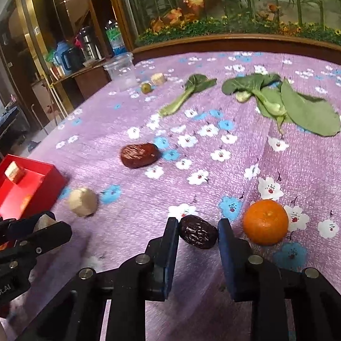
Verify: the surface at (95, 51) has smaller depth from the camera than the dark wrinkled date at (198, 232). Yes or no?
No.
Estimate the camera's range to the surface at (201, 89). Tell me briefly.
Maybe 31.7 cm.
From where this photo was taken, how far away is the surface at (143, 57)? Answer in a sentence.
I'd estimate 123.4 cm.
